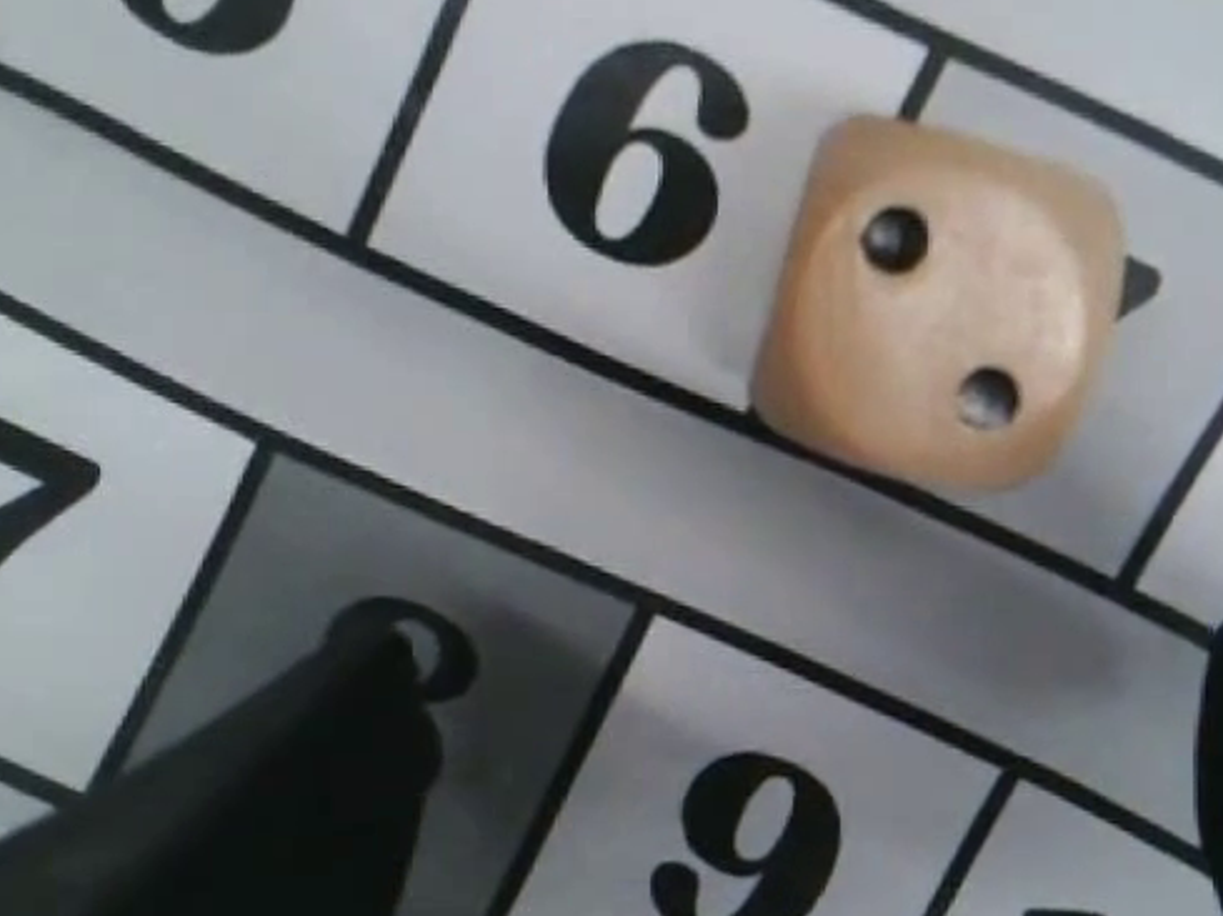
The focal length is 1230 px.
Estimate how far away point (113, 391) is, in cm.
13.5
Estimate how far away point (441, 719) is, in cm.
14.1
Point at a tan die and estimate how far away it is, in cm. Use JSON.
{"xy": [941, 319], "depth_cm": 10.6}
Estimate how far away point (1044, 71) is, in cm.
12.8
